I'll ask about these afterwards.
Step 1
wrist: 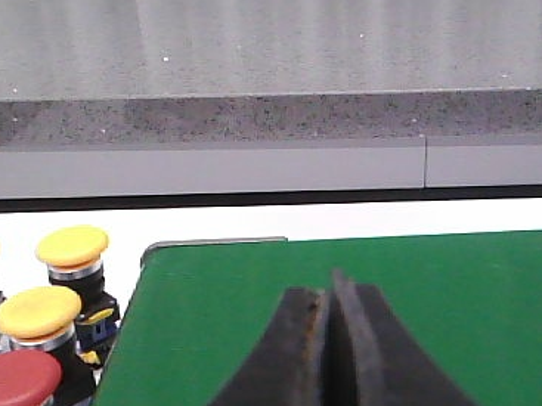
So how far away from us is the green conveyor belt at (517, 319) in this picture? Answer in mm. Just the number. 323
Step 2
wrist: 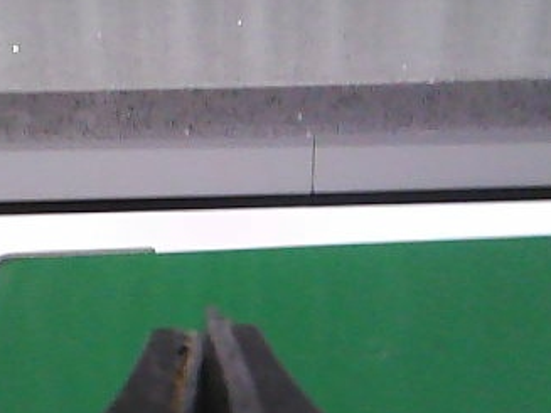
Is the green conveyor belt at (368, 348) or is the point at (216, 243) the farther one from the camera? point at (216, 243)
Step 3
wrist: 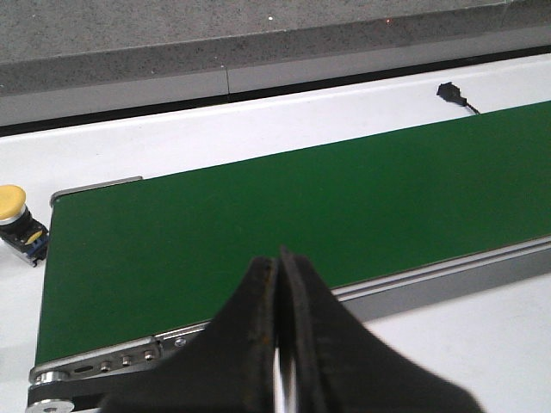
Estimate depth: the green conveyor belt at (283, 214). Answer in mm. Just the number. 351
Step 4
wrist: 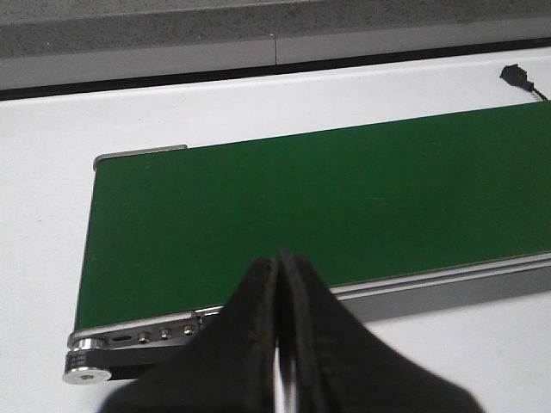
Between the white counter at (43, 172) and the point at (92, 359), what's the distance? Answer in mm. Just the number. 261
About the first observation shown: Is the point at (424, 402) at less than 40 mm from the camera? Nope.
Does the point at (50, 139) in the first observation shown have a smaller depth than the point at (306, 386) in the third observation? Nope.
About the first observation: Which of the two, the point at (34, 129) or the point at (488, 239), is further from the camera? point at (34, 129)
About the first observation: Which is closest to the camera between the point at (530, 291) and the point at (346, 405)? point at (346, 405)
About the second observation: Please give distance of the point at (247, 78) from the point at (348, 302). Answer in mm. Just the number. 246
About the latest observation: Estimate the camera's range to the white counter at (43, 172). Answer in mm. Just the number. 446
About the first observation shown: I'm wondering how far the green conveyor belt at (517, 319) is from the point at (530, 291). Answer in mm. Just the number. 25
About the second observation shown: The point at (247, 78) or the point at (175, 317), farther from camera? point at (247, 78)
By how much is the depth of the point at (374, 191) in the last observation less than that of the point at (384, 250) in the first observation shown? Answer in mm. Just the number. 51
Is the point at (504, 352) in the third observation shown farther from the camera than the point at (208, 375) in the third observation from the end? Yep.
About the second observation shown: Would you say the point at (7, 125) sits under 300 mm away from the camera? Nope.
